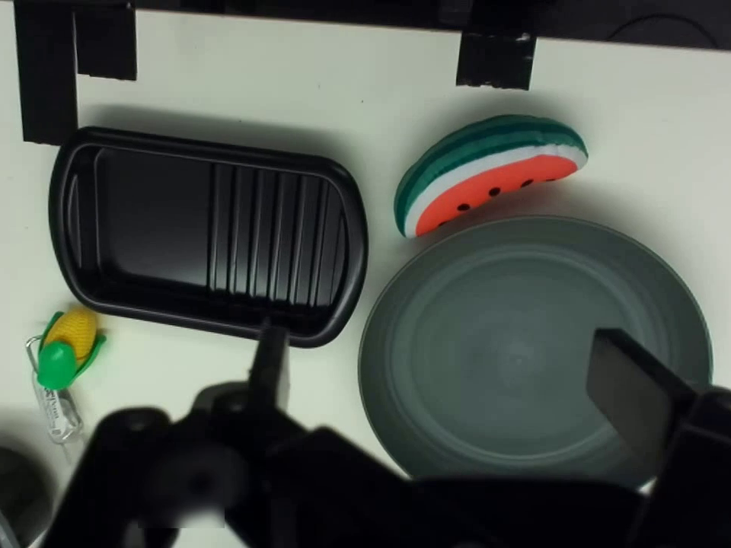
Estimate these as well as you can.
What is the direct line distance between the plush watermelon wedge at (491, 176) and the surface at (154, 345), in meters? 0.325
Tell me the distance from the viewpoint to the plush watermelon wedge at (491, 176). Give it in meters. 0.369
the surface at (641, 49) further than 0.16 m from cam yes
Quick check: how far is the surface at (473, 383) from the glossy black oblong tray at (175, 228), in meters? 0.277
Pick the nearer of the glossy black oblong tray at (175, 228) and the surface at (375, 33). surface at (375, 33)
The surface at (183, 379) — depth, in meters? 0.501
